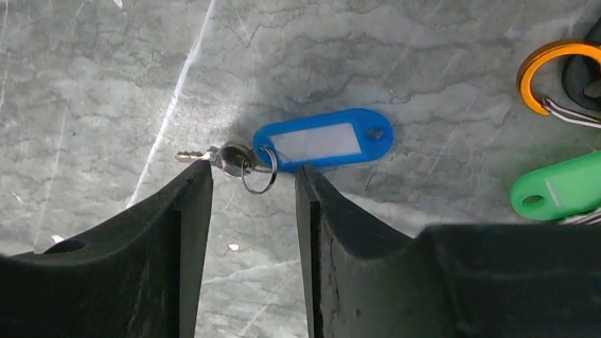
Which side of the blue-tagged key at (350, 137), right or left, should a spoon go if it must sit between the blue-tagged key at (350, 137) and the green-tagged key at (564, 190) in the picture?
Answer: Right.
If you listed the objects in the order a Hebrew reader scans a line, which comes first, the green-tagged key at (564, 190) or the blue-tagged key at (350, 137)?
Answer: The green-tagged key.
